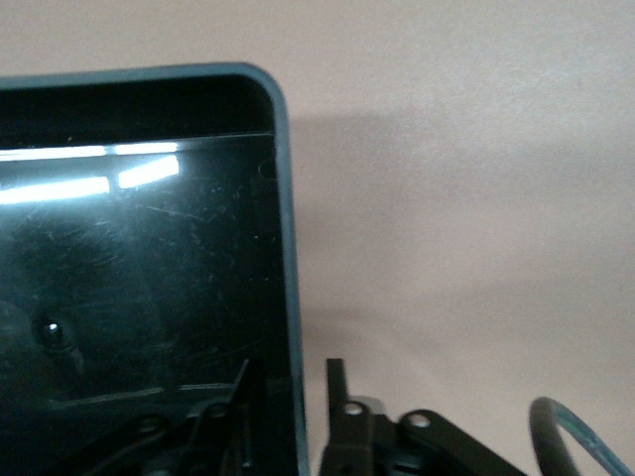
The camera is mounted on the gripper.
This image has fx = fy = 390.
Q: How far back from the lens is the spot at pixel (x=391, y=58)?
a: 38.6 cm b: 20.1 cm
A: b: 20.1 cm
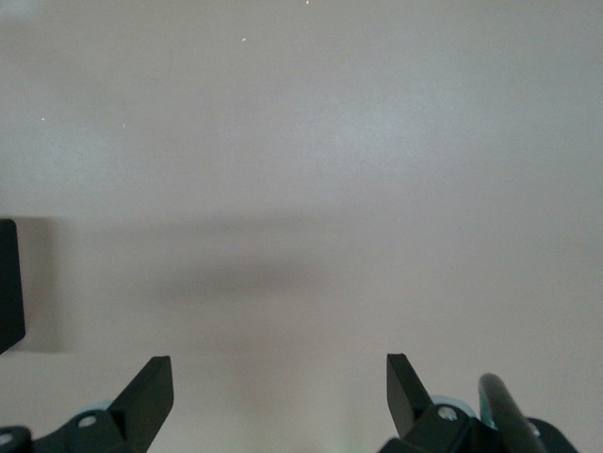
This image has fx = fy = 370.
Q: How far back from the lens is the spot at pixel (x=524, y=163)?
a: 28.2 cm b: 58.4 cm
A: b: 58.4 cm
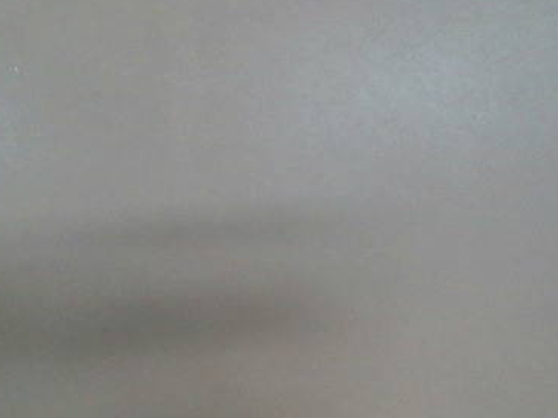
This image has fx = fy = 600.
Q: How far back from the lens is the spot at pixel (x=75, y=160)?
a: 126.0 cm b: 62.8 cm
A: b: 62.8 cm
